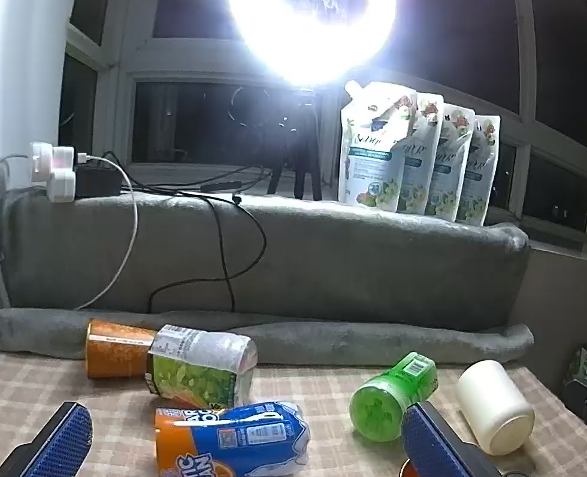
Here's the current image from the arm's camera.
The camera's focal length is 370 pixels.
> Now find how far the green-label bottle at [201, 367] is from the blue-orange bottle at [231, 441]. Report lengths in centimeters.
Straight line: 9.1 centimeters.
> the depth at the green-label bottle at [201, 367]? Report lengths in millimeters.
Maybe 319 millimeters.
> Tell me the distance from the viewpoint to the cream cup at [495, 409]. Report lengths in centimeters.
Close to 31.2 centimeters.
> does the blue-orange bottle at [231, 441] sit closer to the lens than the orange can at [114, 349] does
yep
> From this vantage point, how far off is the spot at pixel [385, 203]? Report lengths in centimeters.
About 60.4 centimeters.
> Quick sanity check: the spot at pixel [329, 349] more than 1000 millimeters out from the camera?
nope
